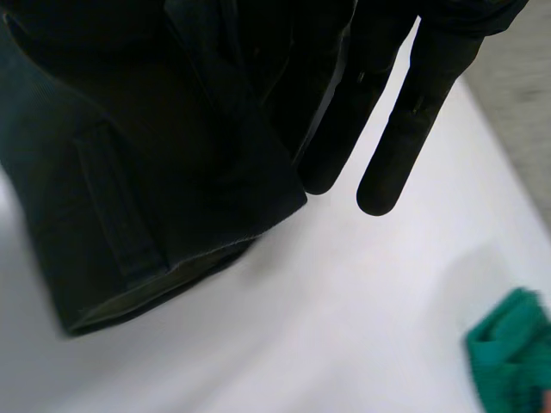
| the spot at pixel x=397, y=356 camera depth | 251 mm |
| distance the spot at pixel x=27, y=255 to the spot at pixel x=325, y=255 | 179 mm |
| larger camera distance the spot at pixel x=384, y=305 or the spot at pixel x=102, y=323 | The spot at pixel x=384, y=305 |
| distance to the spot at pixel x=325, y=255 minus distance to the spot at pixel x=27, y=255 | 103 mm |
